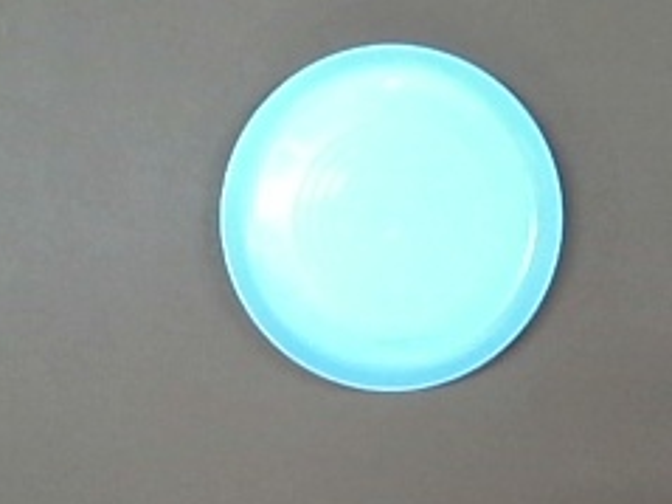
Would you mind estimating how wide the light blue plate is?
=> roughly 185 mm
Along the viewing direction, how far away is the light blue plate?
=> roughly 601 mm
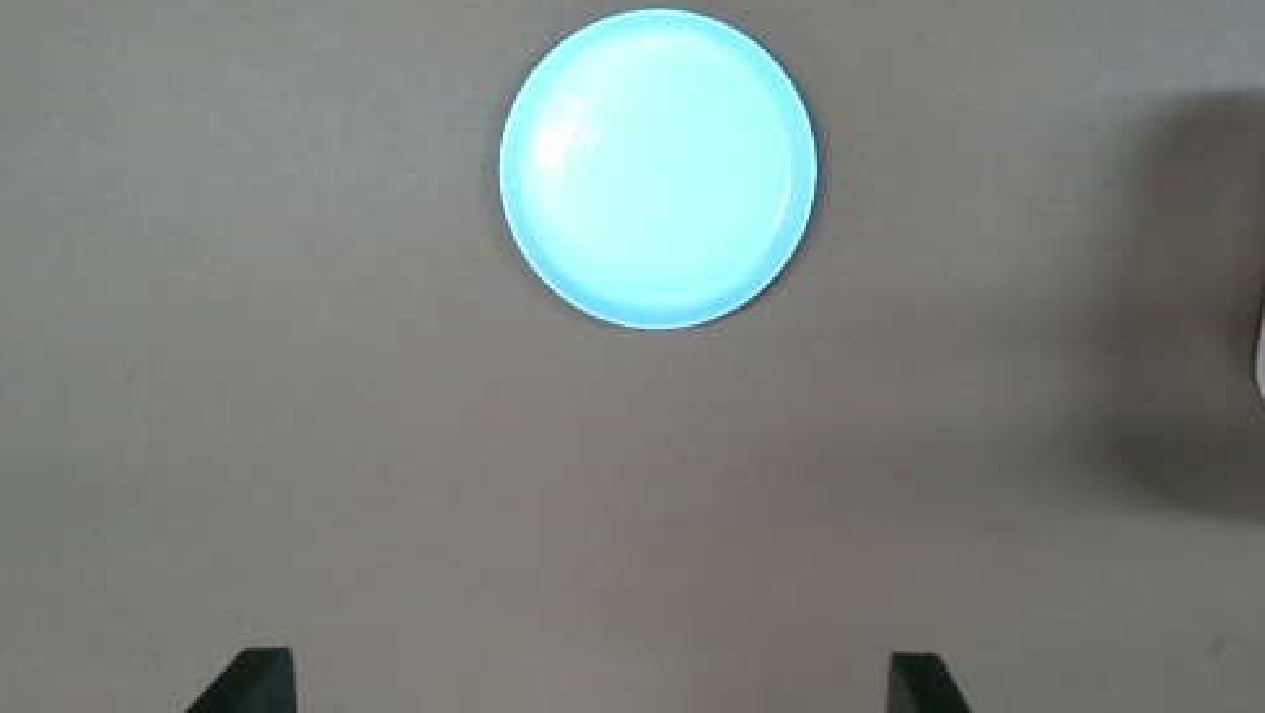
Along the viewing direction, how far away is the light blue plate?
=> roughly 600 mm
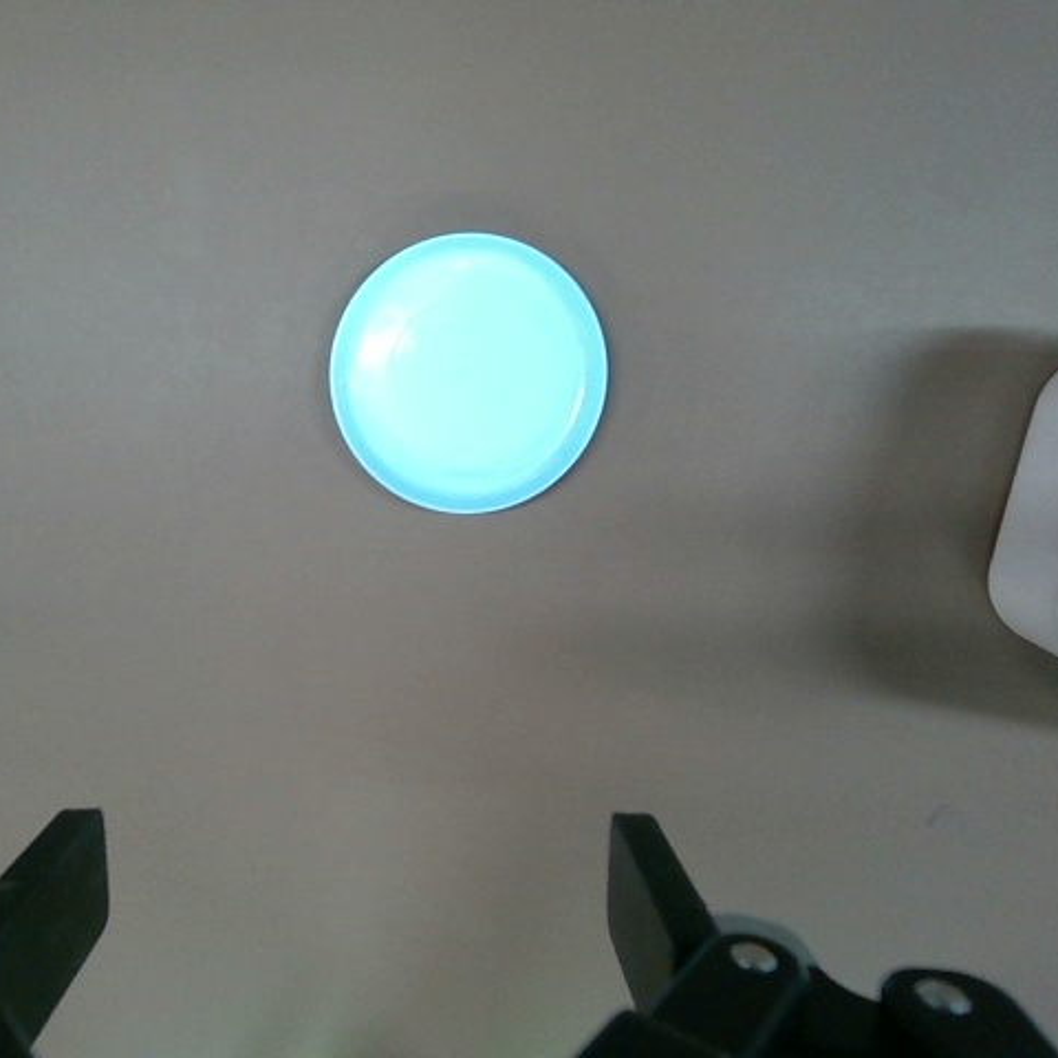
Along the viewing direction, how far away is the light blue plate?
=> roughly 583 mm
